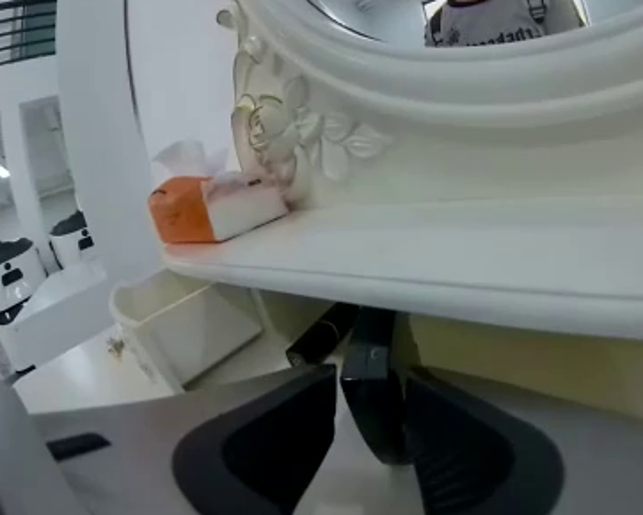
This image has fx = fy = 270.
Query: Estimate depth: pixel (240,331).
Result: Roughly 8.6 in.
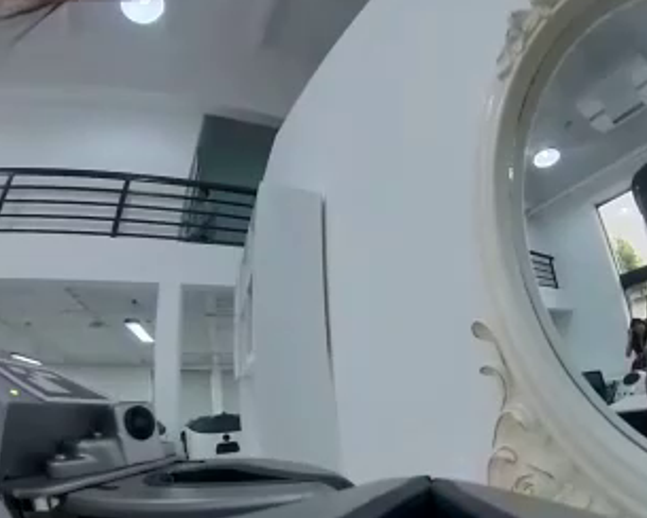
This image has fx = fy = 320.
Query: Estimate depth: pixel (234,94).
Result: Roughly 166.9 in.
